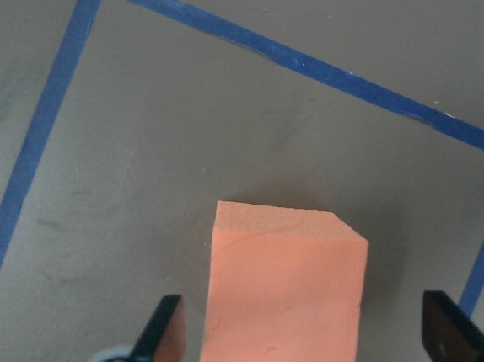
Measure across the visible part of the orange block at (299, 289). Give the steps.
Actual size ≈ 5.5 cm
Opposite edges: (210, 281), (360, 295)
Size in pixels = √((360 - 210)² + (295 - 281)²) = 151 px
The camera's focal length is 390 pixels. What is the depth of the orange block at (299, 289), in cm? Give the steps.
Depth = focal length · actual size / size in pixels = 390 · 5.5 / 151 = 14.2 cm
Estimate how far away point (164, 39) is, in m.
0.188
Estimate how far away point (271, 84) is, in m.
0.194
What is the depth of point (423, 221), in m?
0.206
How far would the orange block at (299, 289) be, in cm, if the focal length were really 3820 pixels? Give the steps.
Depth = focal length · actual size / size in pixels = 3820 · 5.5 / 151 = 139.1 cm
